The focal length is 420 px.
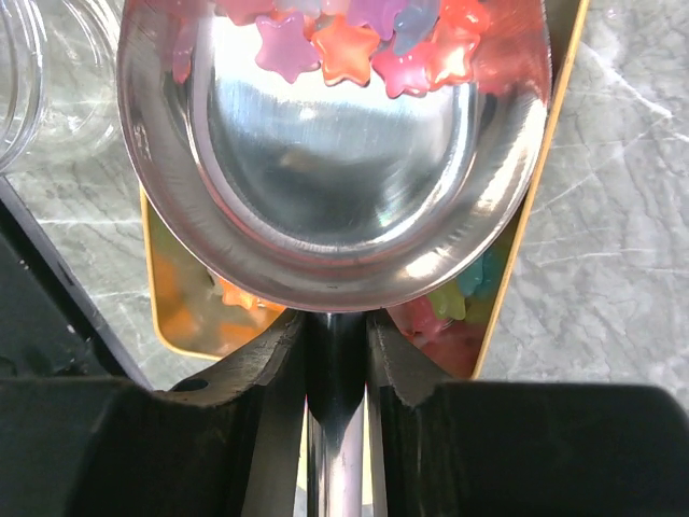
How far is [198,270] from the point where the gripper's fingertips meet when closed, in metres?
0.069

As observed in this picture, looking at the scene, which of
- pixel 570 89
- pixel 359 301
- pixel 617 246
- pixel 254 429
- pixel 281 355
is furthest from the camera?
pixel 617 246

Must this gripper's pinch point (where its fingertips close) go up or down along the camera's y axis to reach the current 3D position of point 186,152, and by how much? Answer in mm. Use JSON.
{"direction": "up", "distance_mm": 47}

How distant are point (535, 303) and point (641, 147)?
7.7 cm

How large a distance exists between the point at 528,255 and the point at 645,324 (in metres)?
0.069

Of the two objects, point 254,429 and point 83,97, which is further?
point 83,97

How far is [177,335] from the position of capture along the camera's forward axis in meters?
0.165

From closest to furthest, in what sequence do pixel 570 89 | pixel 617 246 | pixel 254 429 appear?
pixel 254 429, pixel 570 89, pixel 617 246

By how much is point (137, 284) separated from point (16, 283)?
0.192ft

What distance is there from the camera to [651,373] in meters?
0.206

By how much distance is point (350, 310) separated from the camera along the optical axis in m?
0.116

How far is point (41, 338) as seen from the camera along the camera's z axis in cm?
21.0

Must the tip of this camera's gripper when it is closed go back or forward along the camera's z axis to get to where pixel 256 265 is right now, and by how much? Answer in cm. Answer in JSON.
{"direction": "back", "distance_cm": 3.3}

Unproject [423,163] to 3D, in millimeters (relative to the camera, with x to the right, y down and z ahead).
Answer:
(22, -28, 129)

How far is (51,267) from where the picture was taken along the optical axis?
19.8 cm

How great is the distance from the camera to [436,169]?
0.128 meters

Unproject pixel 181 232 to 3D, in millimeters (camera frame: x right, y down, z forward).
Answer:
(-45, -6, 110)

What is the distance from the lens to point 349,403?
124 millimetres

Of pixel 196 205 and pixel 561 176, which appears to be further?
pixel 561 176

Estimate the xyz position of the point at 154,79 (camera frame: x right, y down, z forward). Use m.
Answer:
(-0.052, -0.047, 0.111)

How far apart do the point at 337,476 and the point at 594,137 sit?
0.514ft

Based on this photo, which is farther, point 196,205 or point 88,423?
point 196,205

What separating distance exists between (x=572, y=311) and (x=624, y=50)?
4.32 inches

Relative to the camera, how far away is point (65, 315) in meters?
0.207

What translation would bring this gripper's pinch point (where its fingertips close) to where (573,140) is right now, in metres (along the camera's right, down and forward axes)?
(0.093, -0.065, 0.019)

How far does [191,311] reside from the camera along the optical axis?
0.173 metres
